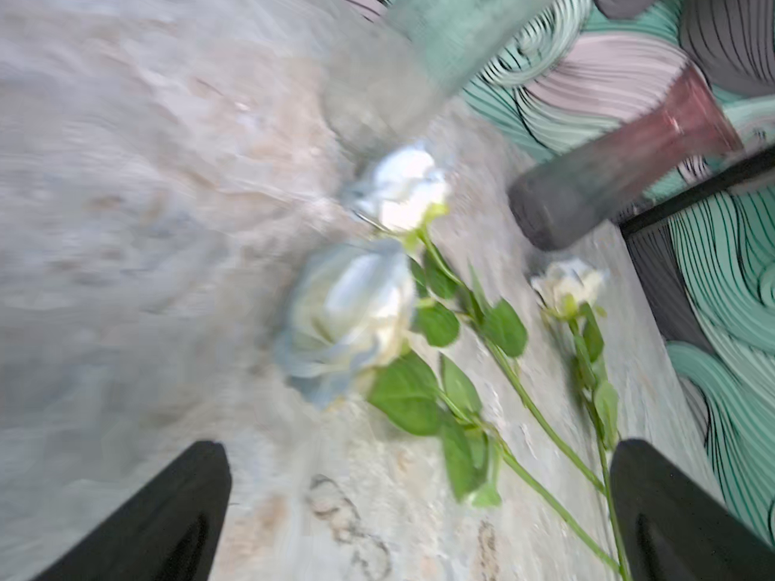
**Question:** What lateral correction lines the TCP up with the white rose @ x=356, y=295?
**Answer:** Left 1.2 in

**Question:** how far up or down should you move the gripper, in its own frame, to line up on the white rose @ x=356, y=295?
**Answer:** Down 1.0 in

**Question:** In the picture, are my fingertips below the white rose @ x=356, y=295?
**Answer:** Yes

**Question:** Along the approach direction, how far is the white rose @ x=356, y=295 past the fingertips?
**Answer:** Approximately 3.8 in

